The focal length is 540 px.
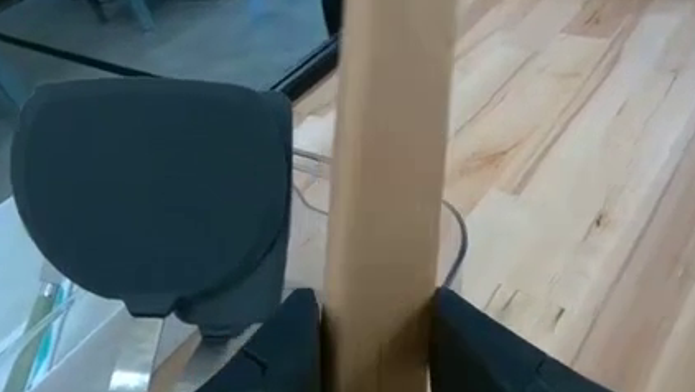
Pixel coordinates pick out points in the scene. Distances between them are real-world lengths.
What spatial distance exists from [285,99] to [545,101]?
10.05 inches

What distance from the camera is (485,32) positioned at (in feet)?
1.75

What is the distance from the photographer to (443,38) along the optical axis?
0.10m

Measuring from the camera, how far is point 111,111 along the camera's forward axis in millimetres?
244

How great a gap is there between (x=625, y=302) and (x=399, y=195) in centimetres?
23.7

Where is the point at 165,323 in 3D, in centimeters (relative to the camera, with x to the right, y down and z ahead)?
(-8.8, 6.2, 25.4)

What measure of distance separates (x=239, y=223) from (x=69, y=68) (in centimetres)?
337.2

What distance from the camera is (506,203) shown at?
355 mm

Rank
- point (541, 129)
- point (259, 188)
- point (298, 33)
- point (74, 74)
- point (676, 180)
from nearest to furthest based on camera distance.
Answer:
point (259, 188) < point (676, 180) < point (541, 129) < point (298, 33) < point (74, 74)

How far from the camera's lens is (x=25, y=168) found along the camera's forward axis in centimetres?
24.3

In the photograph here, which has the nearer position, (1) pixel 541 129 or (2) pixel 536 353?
(2) pixel 536 353

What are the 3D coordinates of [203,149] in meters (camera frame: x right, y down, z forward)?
(-0.066, -0.021, 0.246)

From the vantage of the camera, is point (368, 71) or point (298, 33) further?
point (298, 33)

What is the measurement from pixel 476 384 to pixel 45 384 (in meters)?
0.26

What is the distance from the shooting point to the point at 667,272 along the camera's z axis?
28.7 cm

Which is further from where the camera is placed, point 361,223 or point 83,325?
point 83,325

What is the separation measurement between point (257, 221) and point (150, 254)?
0.175ft

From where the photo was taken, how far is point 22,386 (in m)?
0.27

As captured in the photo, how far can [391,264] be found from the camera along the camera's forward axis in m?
0.09

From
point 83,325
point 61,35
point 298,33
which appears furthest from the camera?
point 61,35

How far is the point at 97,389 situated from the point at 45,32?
4204mm

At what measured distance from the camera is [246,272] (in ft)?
0.82

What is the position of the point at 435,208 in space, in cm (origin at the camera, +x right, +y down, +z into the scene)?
(1.6, 0.2, 9.7)
